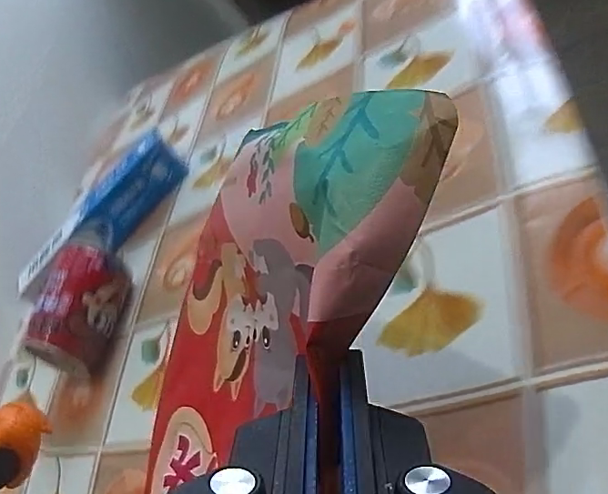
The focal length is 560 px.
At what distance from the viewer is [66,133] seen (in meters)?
0.782

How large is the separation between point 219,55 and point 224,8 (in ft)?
2.362

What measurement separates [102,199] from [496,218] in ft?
1.160

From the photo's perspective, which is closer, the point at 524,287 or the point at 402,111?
the point at 402,111

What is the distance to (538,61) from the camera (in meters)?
0.291

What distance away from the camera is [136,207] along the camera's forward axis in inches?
19.38

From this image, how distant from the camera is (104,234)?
19.20 inches

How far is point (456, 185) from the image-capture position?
0.278 metres

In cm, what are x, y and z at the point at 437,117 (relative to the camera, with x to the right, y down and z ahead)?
(2.4, -2.4, 9.9)

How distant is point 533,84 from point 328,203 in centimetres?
23.3

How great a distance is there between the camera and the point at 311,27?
1.696ft

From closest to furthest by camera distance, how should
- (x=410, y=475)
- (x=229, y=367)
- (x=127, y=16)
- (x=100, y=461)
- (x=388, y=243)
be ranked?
1. (x=410, y=475)
2. (x=388, y=243)
3. (x=229, y=367)
4. (x=100, y=461)
5. (x=127, y=16)

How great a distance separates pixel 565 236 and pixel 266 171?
0.151m

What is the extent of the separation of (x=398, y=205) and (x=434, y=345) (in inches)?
5.89

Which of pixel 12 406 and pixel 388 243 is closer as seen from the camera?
pixel 388 243

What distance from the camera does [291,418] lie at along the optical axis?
0.298 feet

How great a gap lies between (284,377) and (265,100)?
0.398 metres

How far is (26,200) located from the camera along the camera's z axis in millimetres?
684

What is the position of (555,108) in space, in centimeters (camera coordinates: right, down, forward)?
(12.9, -7.2, 26.2)

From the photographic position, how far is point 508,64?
1.007 feet

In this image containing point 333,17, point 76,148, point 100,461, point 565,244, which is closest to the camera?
point 565,244

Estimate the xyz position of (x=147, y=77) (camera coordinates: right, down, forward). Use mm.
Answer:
(-294, -315, 989)

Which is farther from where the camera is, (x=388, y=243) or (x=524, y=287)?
(x=524, y=287)
